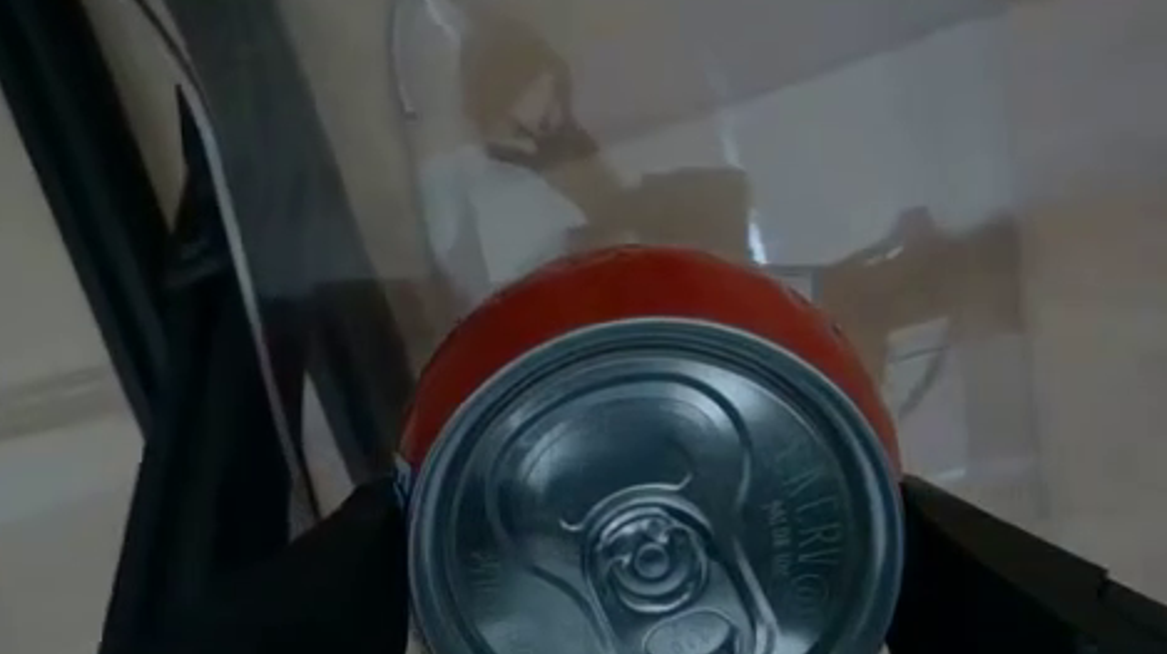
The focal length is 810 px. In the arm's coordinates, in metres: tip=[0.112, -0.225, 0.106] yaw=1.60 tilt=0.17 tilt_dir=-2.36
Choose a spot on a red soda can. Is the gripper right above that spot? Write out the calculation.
Red soda can: at (653, 548)
Where the gripper would land: (620, 521)
Error right in the picture ≈ 0.004 m
Error up in the picture ≈ 0.004 m
Picture right, in the arm's axes = (cos(yaw), sin(yaw)) = (cos(1.60), sin(1.60)) = (-0.029, 1.000)
Picture up, in the arm's axes = (-sin(yaw), cos(yaw)) = (-1.000, -0.029)
Move = error right × picture right + error up × picture up = 0.004 × (-0.029, 1.000) + 0.004 × (-1.000, -0.029) = (-0.004, 0.004) m
Goal = tip + move = (0.112, -0.225) + (-0.004, 0.004) = (0.108, -0.221) m
Distance to move = √((-0.004)² + 0.004²) = 0.006 m
Lined up (within 0.02 m)? 0.006 < 0.02, so yes
